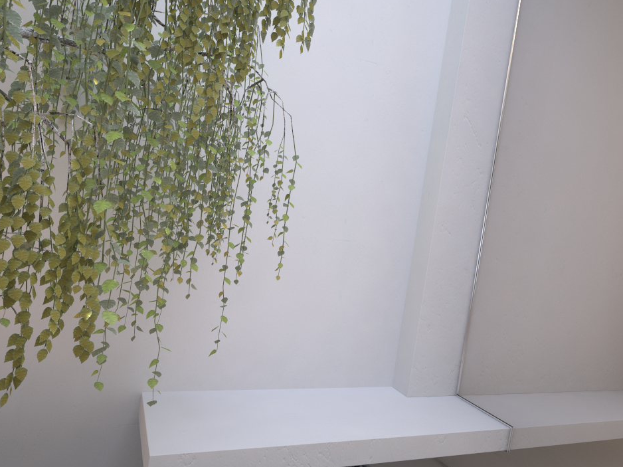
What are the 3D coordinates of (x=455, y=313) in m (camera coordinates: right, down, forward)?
(0.73, 0.42, 2.81)

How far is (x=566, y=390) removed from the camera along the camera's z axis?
81.3 inches

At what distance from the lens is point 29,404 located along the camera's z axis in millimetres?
2501

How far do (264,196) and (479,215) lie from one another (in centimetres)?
107

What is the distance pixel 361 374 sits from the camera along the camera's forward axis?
2.89m

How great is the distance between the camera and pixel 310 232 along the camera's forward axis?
277cm

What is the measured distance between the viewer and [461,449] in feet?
7.54

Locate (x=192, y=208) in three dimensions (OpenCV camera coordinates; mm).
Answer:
(-381, -78, 2037)

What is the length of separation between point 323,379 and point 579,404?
4.22 ft

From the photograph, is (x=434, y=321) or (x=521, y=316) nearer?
(x=521, y=316)

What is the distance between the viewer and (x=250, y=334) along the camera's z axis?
2.72m

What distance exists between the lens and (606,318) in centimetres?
191

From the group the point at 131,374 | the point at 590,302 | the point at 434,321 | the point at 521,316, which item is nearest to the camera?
the point at 590,302

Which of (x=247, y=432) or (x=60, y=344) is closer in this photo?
(x=247, y=432)

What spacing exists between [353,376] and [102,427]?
108 centimetres

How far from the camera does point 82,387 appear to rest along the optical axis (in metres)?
2.55

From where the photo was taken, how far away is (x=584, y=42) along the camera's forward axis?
227 cm

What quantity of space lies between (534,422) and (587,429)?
1.03 ft

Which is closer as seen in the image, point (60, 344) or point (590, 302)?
point (590, 302)

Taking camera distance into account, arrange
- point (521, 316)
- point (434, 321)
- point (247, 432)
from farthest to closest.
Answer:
point (434, 321), point (521, 316), point (247, 432)

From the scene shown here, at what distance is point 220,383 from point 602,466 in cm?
170

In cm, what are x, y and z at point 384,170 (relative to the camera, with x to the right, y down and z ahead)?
(36, -32, 286)

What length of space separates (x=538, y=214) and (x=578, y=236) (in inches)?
11.6
